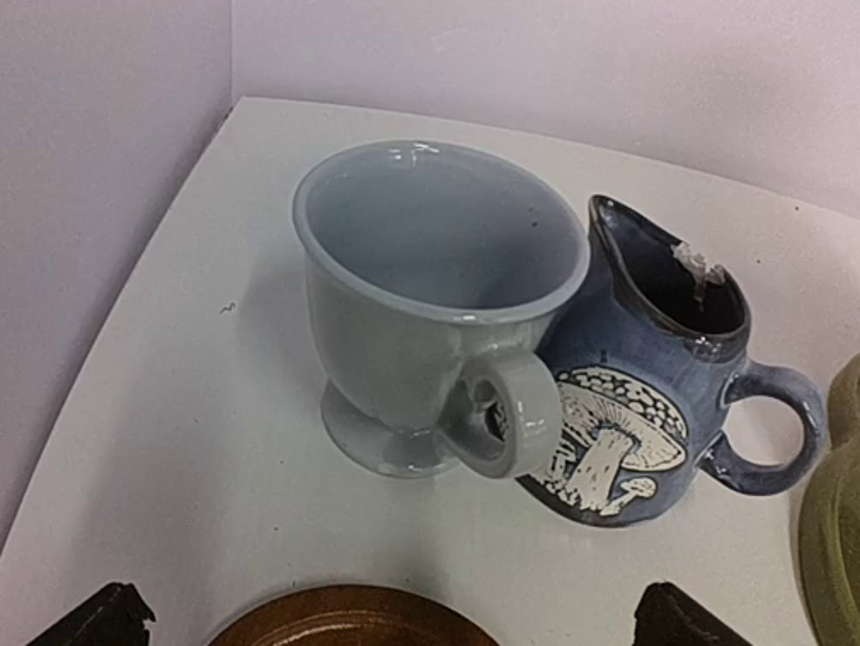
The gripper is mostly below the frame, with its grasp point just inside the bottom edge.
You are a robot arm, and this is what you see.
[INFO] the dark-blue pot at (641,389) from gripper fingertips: 11.4 cm
